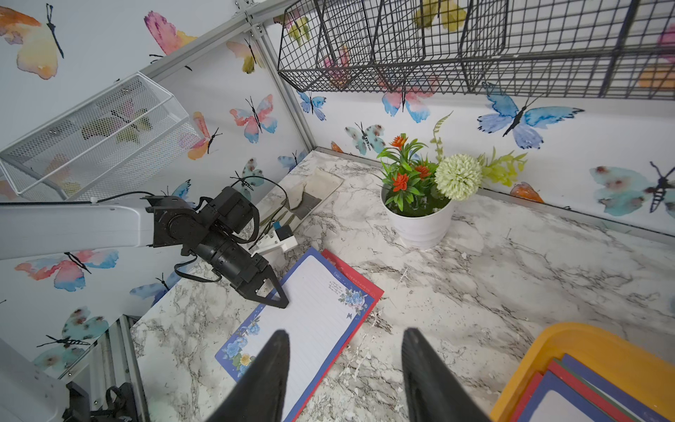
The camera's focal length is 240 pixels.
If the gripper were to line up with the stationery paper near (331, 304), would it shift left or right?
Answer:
left
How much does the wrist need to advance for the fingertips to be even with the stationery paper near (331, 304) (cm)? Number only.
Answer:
26.5
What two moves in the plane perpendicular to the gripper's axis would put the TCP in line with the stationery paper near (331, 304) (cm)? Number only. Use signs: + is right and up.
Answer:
[-1.7, -26.3]
